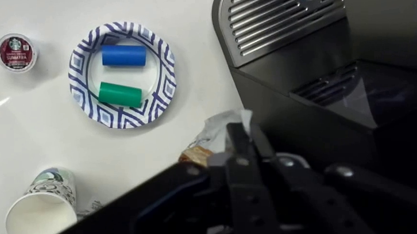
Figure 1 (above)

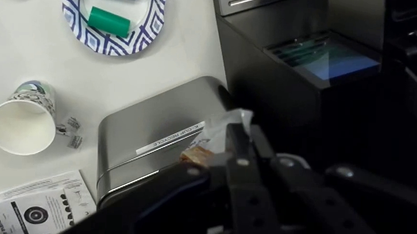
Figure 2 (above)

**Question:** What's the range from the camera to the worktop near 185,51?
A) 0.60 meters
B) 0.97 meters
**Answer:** A

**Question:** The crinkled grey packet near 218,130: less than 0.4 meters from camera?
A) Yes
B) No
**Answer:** A

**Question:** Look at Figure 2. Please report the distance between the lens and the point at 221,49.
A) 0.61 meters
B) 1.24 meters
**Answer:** A

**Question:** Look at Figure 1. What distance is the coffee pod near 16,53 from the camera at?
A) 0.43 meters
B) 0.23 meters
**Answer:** A

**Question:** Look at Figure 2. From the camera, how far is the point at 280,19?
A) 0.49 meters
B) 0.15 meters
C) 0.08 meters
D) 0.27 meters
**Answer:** A

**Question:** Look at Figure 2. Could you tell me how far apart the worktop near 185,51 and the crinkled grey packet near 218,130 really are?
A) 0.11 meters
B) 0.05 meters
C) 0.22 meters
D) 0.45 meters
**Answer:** D

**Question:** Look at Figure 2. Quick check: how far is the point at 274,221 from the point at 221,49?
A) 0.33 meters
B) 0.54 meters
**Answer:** B

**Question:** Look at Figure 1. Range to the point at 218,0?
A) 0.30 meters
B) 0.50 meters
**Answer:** B

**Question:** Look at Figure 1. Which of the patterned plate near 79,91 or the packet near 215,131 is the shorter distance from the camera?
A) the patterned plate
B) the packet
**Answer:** B

